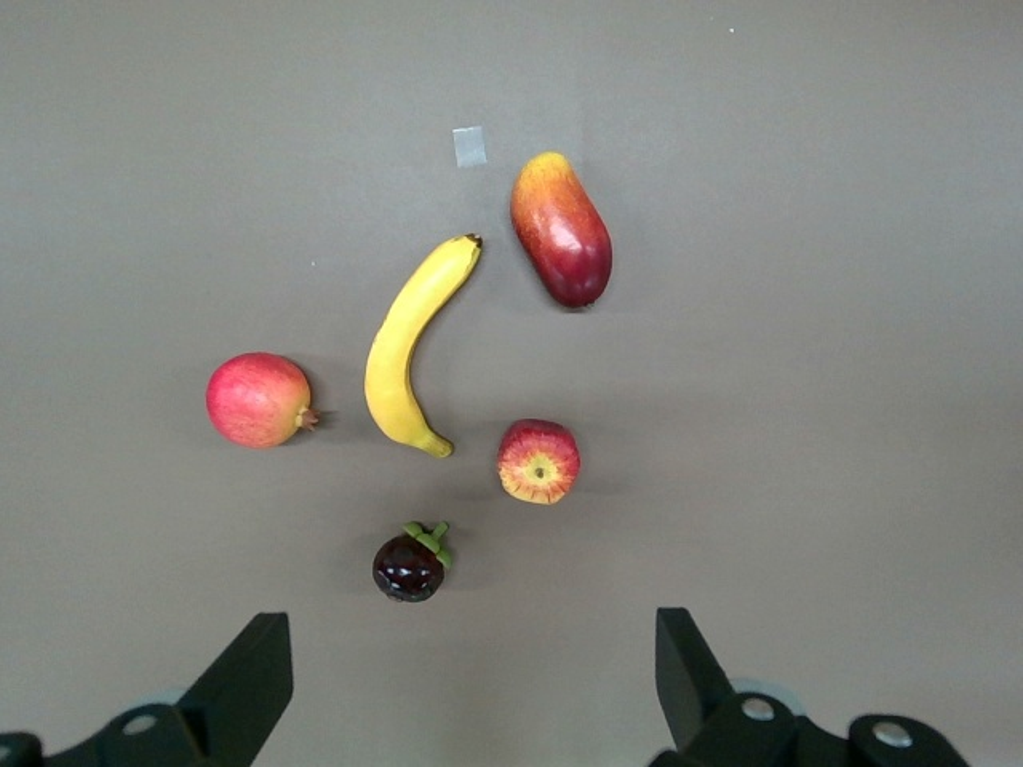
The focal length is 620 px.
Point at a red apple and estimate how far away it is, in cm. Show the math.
Pixel: (537, 454)
Endpoints: (500, 453), (580, 469)
Apparent size = √((580 - 500)² + (469 - 453)²) = 82 px
Real size ≈ 6.5 cm
Depth = focal length × real size / apparent size = 620 × 6.5 / 82 = 49.1 cm
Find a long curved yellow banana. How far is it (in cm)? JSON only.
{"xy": [441, 272], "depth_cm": 48.5}
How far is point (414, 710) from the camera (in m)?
0.602
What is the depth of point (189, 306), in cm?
52.3
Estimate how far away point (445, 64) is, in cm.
49.0
